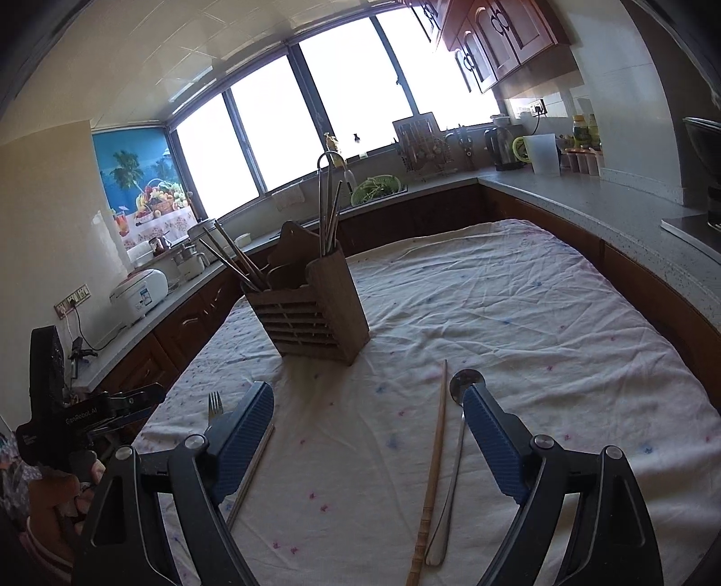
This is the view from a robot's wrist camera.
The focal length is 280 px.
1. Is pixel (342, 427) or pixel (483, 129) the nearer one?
pixel (342, 427)
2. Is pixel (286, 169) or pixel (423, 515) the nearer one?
pixel (423, 515)
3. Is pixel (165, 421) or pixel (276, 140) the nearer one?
pixel (165, 421)
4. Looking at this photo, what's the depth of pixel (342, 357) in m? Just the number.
0.357
